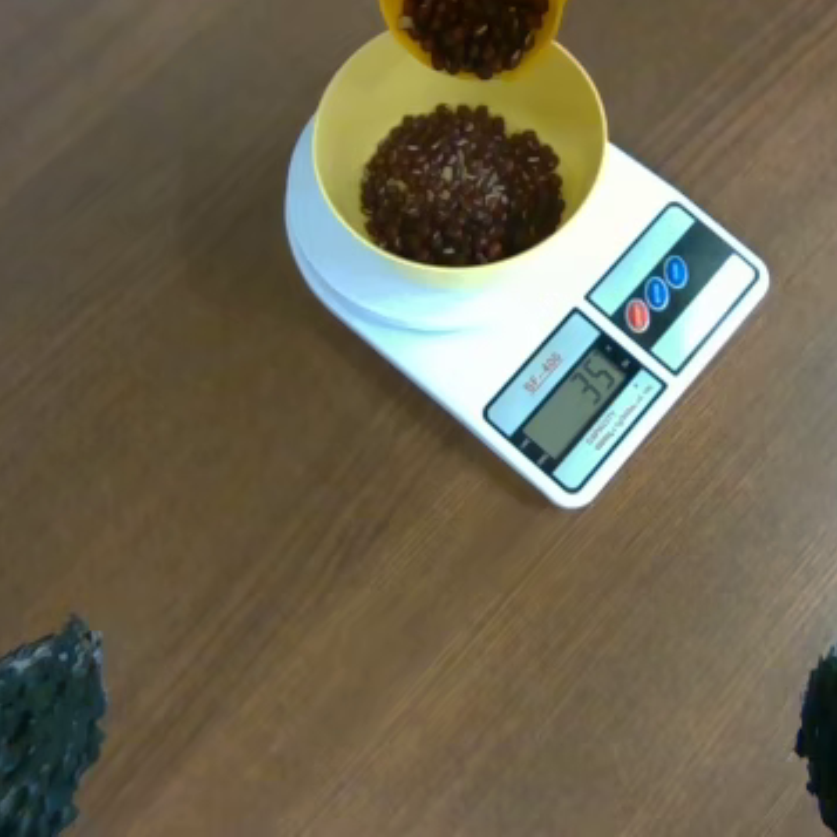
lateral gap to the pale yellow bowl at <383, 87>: left by 1.4 in
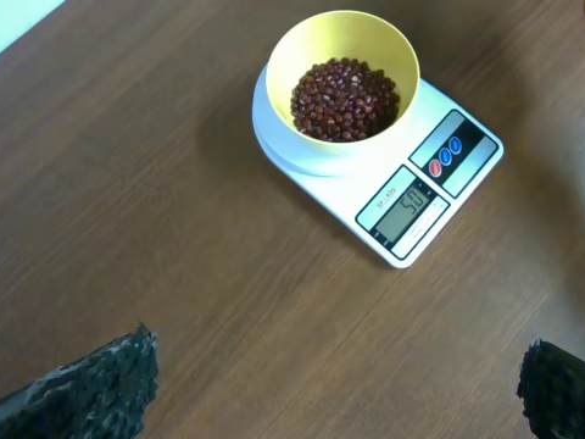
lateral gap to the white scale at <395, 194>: right by 1.7 in
